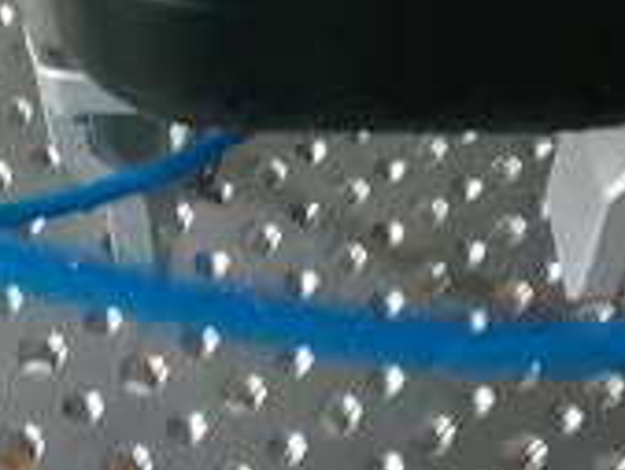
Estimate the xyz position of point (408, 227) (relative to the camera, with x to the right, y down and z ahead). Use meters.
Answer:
(0.023, -0.002, 0.265)

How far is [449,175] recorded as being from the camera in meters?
0.279

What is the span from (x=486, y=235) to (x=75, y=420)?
10.9 centimetres

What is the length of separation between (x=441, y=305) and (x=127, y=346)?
0.072 m

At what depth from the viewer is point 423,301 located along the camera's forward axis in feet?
0.830

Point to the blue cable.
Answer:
(356, 334)

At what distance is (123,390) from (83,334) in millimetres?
14

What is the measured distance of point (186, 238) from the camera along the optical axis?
0.244 meters

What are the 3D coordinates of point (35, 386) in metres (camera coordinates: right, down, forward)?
(-0.053, 0.029, 0.214)

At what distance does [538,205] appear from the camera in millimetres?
280

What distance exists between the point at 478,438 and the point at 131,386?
0.072 meters

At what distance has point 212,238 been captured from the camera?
24.6 cm

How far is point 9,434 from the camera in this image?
20.8cm

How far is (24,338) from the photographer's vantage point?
220 millimetres

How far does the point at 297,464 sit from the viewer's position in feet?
0.724
